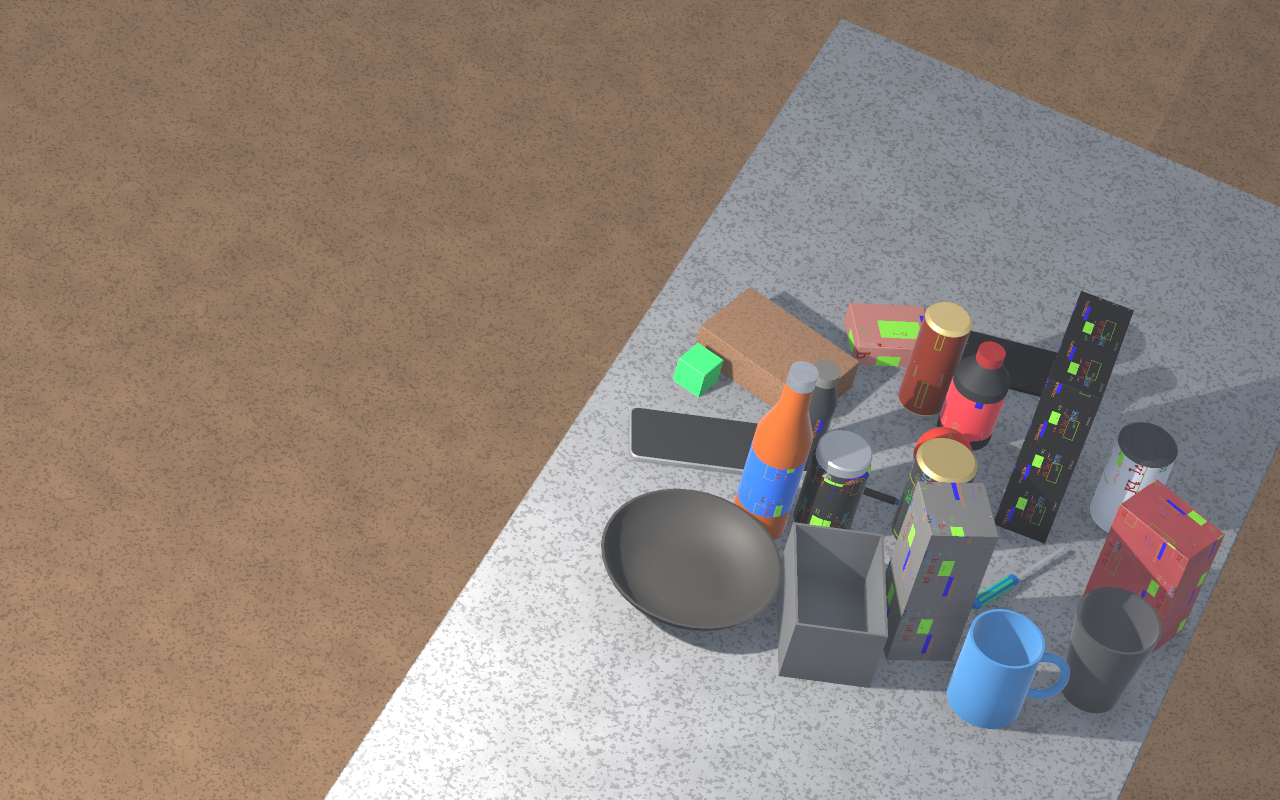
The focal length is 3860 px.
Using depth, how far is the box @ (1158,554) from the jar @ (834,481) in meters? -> 0.34 metres
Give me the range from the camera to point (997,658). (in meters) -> 3.99 metres
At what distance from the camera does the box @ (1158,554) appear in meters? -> 3.99 metres
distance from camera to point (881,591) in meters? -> 3.96 metres
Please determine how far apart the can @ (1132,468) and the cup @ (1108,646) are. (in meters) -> 0.21 metres
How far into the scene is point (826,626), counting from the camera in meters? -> 4.01 metres
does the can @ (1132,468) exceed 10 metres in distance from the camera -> no
